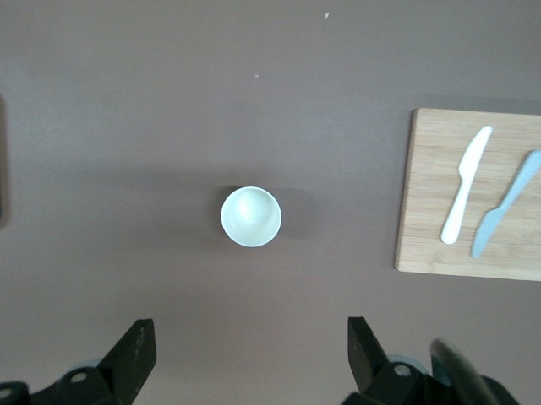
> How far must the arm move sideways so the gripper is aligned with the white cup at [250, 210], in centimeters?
left: 2 cm
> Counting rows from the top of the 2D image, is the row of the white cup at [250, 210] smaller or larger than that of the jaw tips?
smaller
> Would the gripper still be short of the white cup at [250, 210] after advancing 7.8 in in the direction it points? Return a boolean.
true
